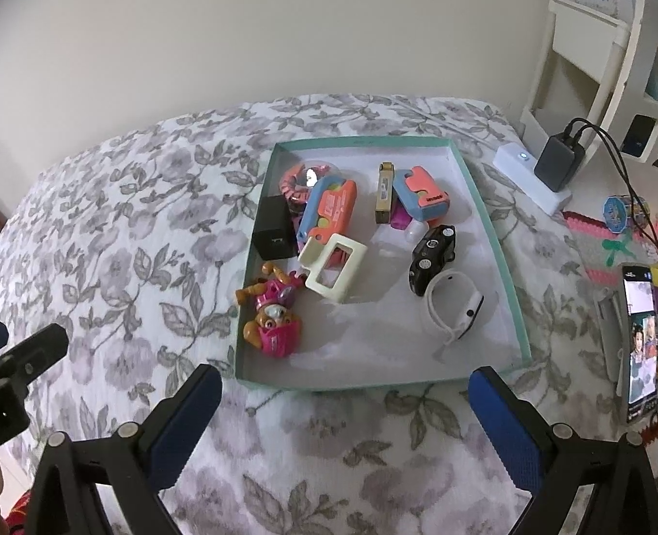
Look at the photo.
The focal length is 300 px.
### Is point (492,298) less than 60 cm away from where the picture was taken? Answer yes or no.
Yes

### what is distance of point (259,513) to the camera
16.4 cm

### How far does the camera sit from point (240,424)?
20.7 cm

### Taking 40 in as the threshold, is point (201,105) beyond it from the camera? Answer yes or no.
No

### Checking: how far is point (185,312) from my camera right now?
26.6 cm

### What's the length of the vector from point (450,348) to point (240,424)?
18.3 cm

